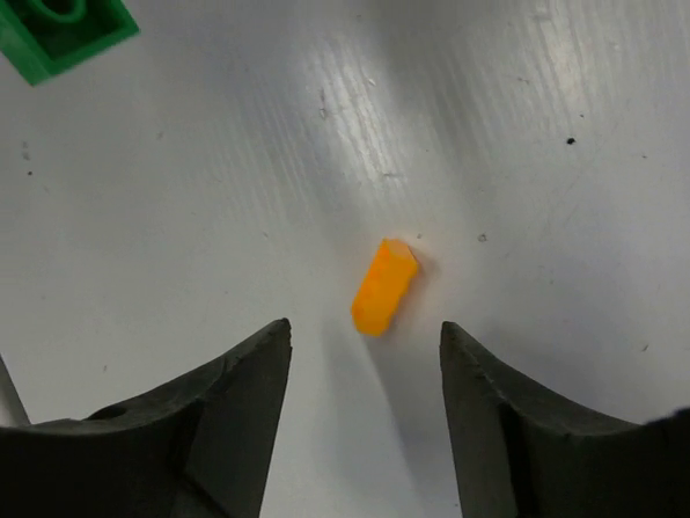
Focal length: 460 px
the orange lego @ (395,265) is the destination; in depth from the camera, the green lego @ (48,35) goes farther
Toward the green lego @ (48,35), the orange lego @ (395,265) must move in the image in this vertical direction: up.
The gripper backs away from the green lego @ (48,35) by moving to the right.
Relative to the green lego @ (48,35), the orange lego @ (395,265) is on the right in the image.
